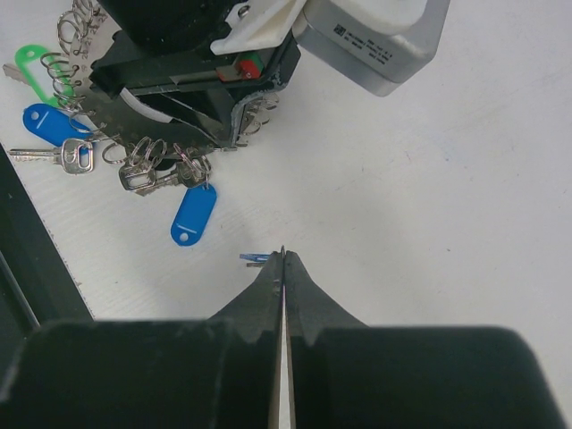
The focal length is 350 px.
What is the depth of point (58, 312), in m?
0.226
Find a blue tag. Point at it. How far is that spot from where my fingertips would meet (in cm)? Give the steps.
Where the fingertips would meet: at (283, 260), depth ~ 14.9 cm
Blue tag: at (191, 219), depth ~ 24.7 cm
Ahead = object depth - fingertip depth = 24.7 - 14.9 = 9.8 cm
Right of the fingertips ~ -6.6 cm
Down from the fingertips ~ -1.8 cm
Distance = sqrt(ahead**2 + right**2 + down**2) = sqrt(9.8**2 + (-6.6)**2 + (-1.8)**2) = 12.0 cm
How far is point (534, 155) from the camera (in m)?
0.318
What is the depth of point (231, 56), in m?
0.130
